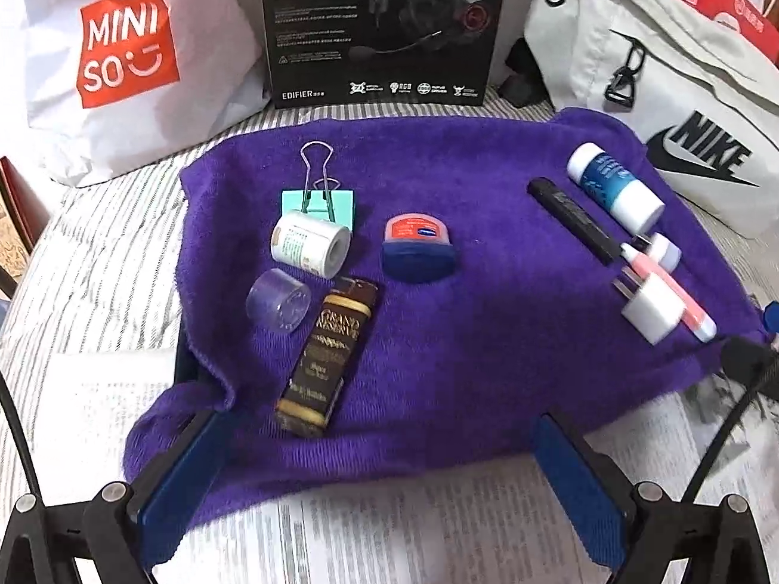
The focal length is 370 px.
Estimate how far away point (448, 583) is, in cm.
11.6
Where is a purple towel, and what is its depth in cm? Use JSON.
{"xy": [447, 348], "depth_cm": 17.1}
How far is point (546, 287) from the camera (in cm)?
19.2
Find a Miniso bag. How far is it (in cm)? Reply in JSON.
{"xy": [119, 50], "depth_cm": 15.3}
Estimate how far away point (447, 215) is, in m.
0.220
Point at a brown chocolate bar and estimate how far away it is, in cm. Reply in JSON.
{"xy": [325, 357], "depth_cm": 15.5}
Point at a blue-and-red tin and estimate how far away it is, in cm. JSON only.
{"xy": [419, 247], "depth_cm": 17.9}
